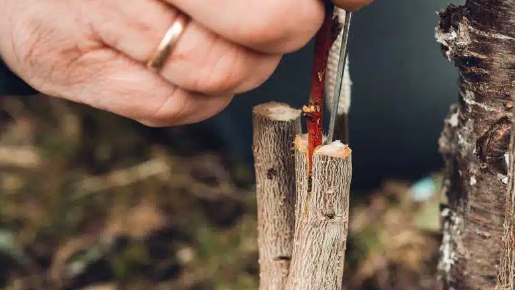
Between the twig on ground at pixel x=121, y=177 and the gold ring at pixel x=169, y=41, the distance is 0.337 metres.
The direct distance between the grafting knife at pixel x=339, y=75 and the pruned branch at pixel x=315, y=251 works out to 0.059 metres.
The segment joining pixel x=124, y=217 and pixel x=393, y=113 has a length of 0.166 metres.
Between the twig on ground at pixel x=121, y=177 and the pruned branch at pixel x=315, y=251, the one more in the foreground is the pruned branch.
